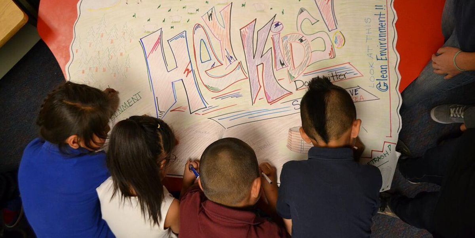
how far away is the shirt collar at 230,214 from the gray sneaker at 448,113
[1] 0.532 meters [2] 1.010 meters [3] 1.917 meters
2
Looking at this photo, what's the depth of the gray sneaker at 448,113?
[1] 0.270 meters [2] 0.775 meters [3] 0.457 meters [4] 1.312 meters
4
